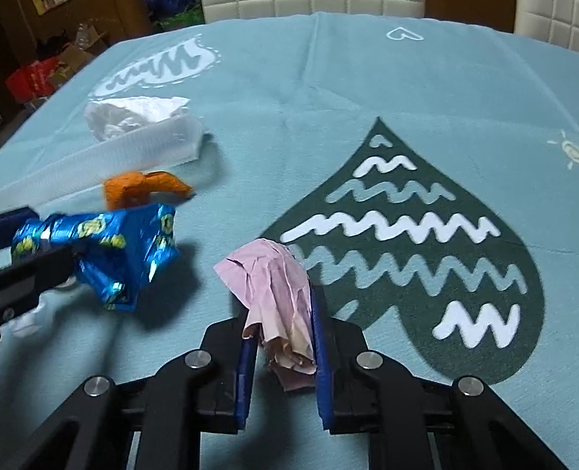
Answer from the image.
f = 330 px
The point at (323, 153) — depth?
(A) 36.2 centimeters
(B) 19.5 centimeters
(B)
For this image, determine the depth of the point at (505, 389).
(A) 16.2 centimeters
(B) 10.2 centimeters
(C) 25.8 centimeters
(B)
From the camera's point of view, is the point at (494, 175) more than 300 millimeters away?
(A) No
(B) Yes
(A)
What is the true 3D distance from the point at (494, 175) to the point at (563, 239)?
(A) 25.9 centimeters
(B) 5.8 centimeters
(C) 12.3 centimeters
(B)
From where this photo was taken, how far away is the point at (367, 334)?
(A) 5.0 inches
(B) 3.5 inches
(A)
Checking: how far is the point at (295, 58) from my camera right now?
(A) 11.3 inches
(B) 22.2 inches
(A)
